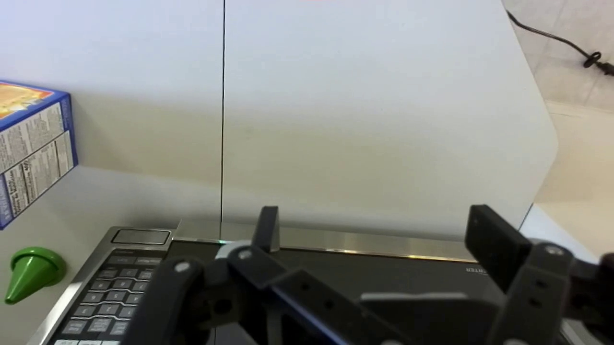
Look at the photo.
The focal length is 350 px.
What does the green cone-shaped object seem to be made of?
Shiny plastic

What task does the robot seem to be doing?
The gripper seems to be reaching over a keyboard on a white table, perhaps to pick something up or press something.

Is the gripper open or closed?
It's open

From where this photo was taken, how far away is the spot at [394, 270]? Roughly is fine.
0.49 m

